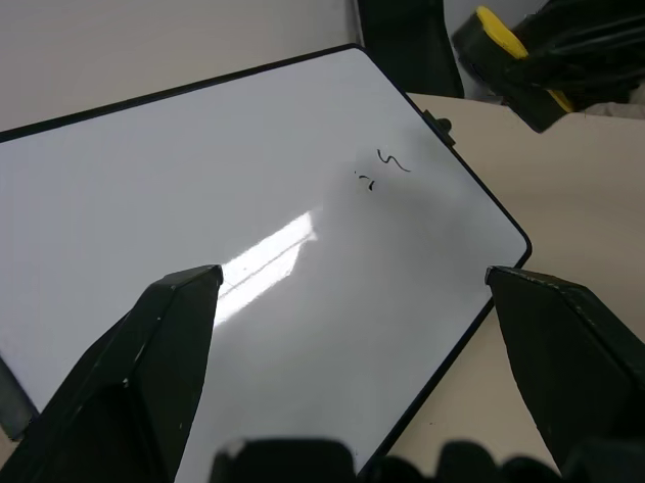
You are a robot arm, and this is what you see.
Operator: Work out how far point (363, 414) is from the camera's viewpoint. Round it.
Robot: About 0.18 m
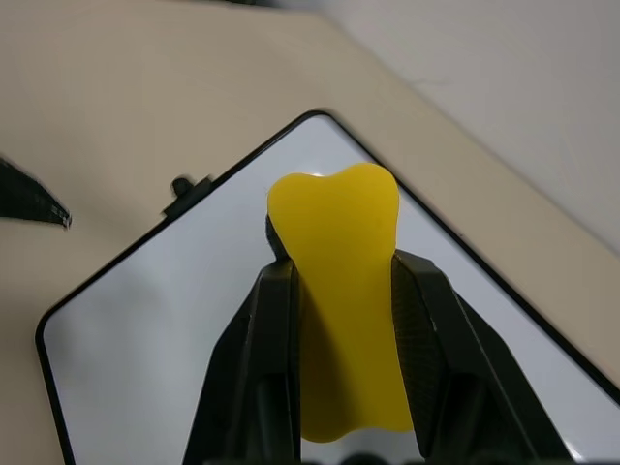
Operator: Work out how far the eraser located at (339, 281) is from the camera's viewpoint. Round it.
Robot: About 0.10 m
